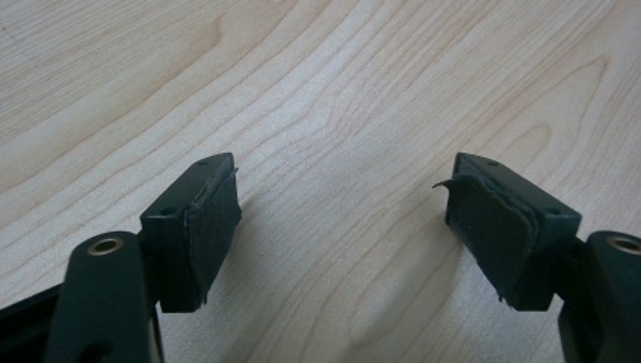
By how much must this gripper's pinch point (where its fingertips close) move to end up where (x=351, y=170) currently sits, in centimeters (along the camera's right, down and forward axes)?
(0.2, -1.1, 1.7)

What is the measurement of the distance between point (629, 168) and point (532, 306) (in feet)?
0.337

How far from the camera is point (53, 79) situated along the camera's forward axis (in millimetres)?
140

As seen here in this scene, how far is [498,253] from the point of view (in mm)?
80

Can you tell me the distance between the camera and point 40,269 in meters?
0.113

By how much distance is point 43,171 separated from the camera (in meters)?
0.125

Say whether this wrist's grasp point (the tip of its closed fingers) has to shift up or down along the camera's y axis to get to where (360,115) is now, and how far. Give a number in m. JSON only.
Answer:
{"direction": "up", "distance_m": 0.034}

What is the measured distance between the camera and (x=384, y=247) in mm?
119

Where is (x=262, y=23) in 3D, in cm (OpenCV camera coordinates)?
(-2.7, -7.5, 15.6)

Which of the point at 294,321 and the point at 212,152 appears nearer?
the point at 294,321

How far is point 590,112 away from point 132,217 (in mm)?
194

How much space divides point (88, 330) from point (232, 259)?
0.218 feet

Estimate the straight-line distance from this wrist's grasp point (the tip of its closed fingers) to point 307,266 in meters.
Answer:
0.028

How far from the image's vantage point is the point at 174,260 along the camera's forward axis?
0.071 m

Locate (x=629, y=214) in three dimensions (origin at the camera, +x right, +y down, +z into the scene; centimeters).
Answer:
(12.1, 1.3, 12.6)

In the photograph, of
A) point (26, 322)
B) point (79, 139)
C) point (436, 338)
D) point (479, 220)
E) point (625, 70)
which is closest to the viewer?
point (26, 322)

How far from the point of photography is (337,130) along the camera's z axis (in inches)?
5.33

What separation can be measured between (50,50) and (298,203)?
132 mm

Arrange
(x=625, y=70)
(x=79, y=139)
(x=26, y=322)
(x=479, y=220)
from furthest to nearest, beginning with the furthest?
(x=625, y=70) → (x=79, y=139) → (x=479, y=220) → (x=26, y=322)

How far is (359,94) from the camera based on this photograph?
0.466 ft

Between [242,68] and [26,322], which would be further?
[242,68]

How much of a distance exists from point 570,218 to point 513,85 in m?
0.101

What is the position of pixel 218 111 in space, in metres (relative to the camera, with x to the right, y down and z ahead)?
(-0.042, -0.029, 0.137)

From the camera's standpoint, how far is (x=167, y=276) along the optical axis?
7.2 cm

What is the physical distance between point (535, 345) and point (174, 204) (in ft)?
0.402

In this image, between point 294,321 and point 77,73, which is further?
point 77,73

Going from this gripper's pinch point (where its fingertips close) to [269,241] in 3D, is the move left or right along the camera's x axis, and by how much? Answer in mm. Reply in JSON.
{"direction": "left", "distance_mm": 29}
